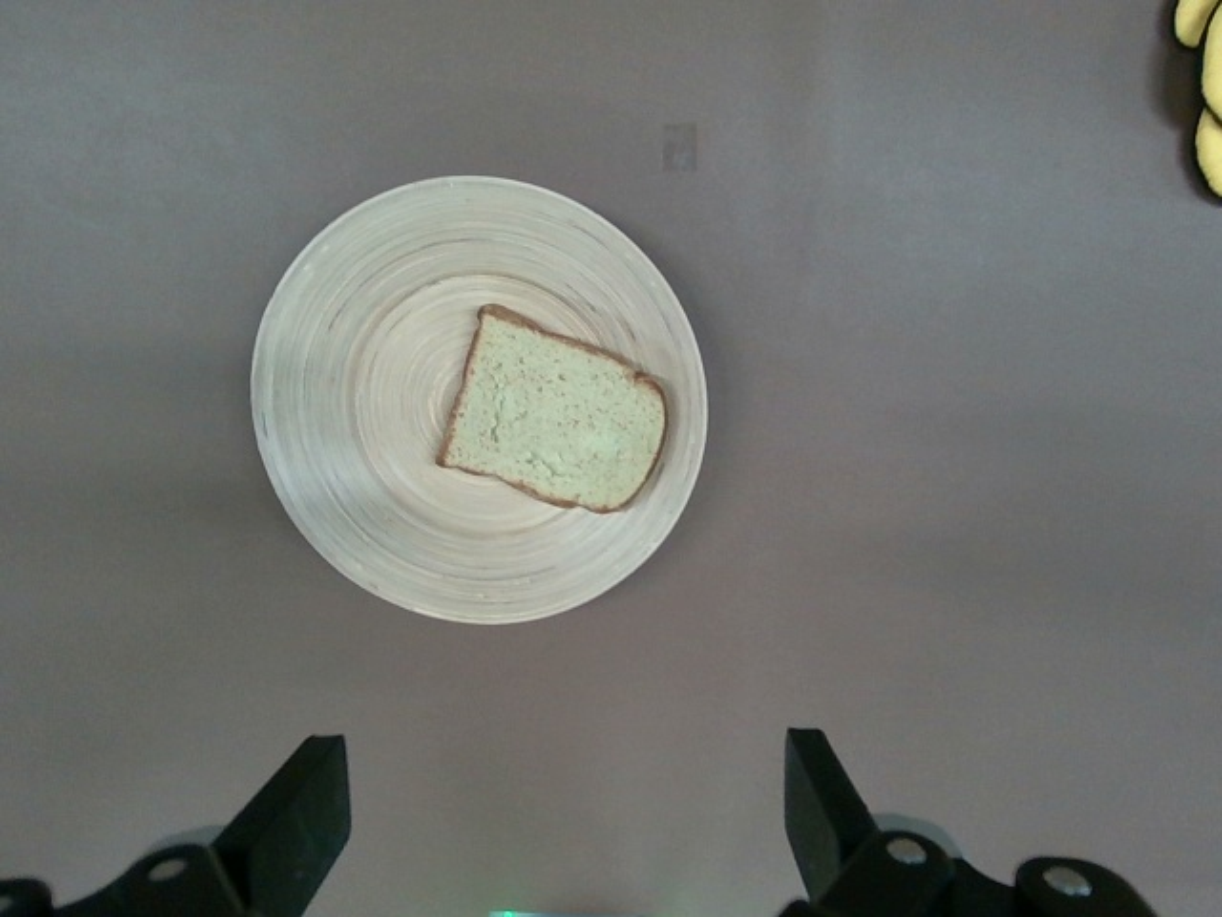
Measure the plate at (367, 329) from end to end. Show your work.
Physical size ≈ 29.9 cm
Opposite edges: (252, 400), (705, 400)
Size in pixels = 705 - 252 = 453 px
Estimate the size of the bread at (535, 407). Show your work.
Physical size ≈ 14.1 cm
Opposite edges: (463, 383), (660, 450)
Size in pixels = √((660 - 463)² + (450 - 383)²) = 208 px
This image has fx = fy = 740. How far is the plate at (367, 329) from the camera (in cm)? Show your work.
Depth = focal length × physical size / size in pixels = 740 × 29.9 / 453 = 48.8 cm
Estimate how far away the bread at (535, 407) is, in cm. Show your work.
Depth = focal length × physical size / size in pixels = 740 × 14.1 / 208 = 50.2 cm
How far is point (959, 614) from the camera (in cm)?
58.6
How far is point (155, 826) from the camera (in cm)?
60.2
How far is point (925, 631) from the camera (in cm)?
58.9
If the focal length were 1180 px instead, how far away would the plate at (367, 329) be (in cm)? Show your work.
Depth = focal length × physical size / size in pixels = 1180 × 29.9 / 453 = 77.9 cm
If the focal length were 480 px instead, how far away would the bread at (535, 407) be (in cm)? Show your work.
Depth = focal length × physical size / size in pixels = 480 × 14.1 / 208 = 32.5 cm
